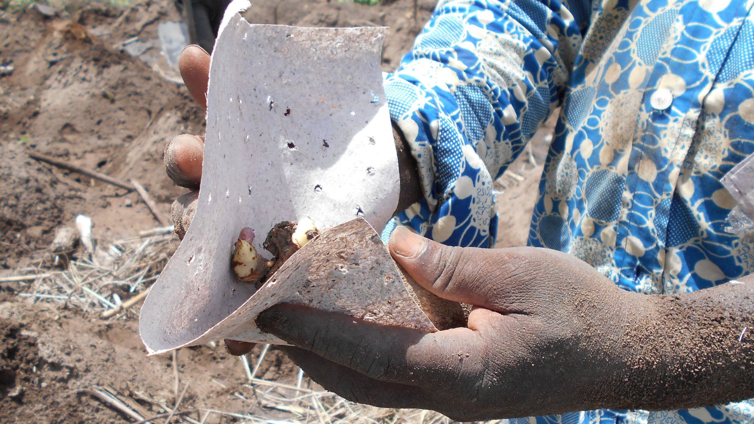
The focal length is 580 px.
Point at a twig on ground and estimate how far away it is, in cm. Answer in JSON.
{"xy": [81, 170], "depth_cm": 61.6}
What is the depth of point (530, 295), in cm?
22.1
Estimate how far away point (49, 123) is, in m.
0.658
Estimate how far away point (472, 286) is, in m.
0.229
